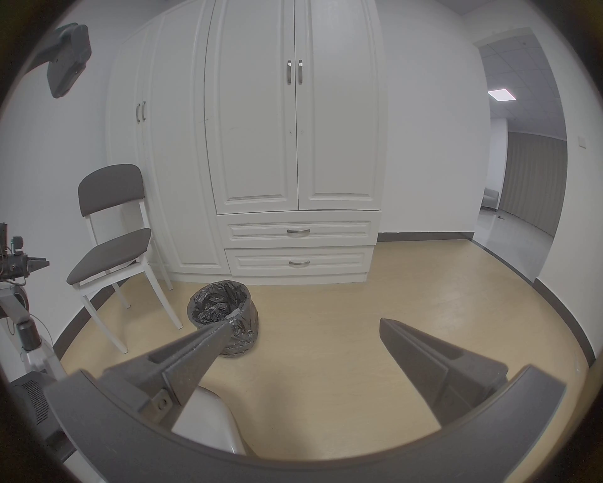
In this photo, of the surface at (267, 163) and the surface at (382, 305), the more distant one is the surface at (382, 305).
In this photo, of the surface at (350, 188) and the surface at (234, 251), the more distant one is the surface at (234, 251).
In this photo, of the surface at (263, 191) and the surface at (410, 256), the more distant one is the surface at (410, 256).
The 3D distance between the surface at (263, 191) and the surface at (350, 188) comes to 0.386m.
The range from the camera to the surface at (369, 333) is 0.628m.
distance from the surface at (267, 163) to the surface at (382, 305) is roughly 0.883m
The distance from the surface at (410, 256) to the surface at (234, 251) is 1.307m.
